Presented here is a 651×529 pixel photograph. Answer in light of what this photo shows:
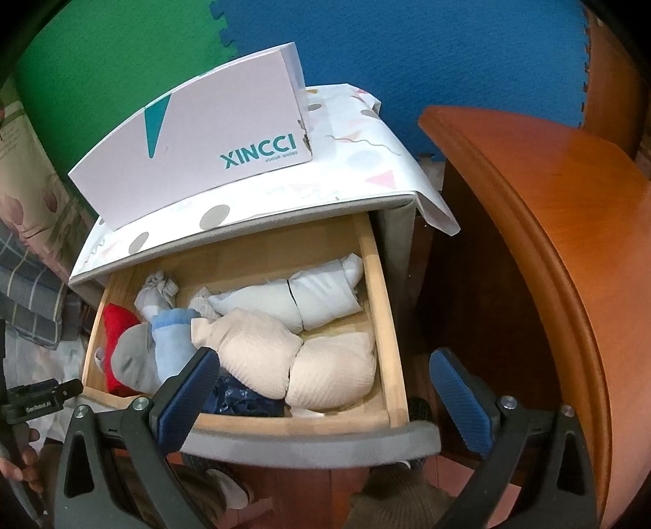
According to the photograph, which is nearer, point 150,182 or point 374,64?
point 150,182

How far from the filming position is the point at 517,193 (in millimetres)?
126

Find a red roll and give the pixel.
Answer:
[116,325]

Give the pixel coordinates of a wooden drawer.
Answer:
[385, 317]

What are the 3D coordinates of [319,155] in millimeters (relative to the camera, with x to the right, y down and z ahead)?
(-4, -119, 237)

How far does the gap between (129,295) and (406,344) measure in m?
0.584

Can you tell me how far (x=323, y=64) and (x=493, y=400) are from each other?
53.9cm

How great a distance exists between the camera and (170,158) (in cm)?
20.2

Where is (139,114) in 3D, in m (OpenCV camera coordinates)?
(-0.170, -0.147, 0.152)

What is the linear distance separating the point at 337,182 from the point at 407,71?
40.0 cm

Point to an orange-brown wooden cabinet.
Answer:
(549, 252)

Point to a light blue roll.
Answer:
(172, 341)

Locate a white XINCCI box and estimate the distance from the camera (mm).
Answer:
[191, 151], 200 mm

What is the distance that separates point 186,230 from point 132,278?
0.247m

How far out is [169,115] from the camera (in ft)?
0.536

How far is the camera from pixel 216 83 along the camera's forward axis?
0.150 metres

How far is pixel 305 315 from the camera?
0.243m

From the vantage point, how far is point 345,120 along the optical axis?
0.920ft

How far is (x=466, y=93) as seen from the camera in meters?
0.390

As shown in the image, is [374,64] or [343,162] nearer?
[343,162]

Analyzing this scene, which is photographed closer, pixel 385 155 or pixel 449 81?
pixel 385 155

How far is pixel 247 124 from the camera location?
189mm
